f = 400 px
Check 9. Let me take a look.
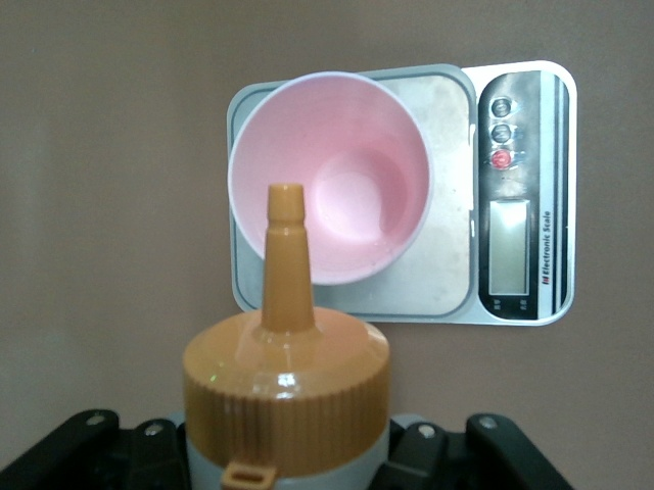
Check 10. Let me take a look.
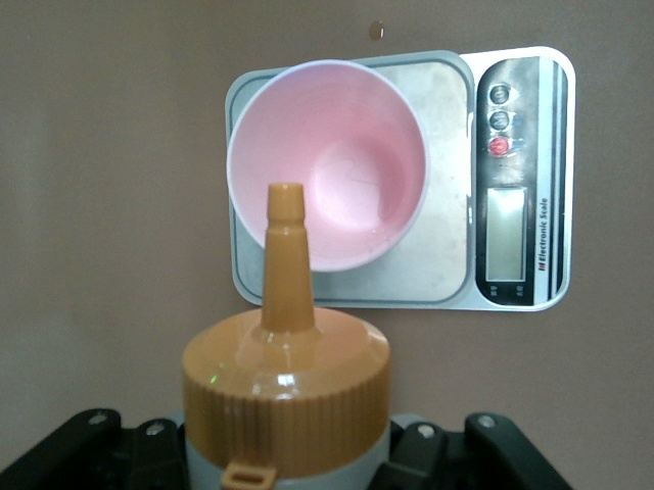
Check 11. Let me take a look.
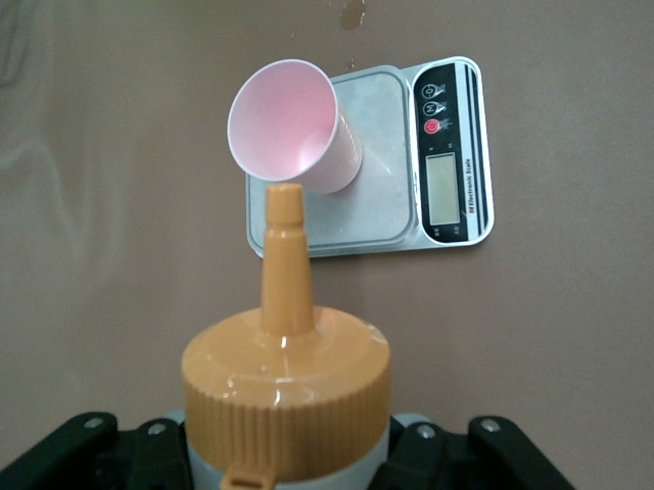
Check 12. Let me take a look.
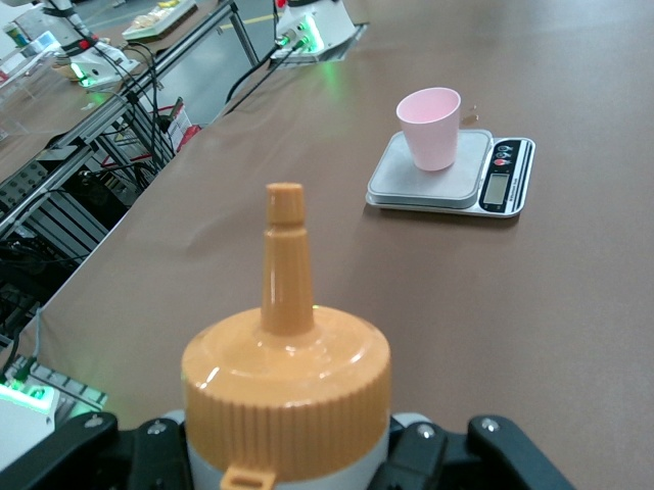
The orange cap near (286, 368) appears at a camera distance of 3.3in.
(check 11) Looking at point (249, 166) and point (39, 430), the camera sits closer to point (249, 166).
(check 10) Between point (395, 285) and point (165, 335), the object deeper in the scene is point (165, 335).
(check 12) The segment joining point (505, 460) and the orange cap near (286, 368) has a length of 2.2in.
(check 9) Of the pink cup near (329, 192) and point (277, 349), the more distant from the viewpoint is the pink cup near (329, 192).
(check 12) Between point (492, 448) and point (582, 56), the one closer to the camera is point (492, 448).
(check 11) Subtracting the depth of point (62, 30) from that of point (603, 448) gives -9.9in.
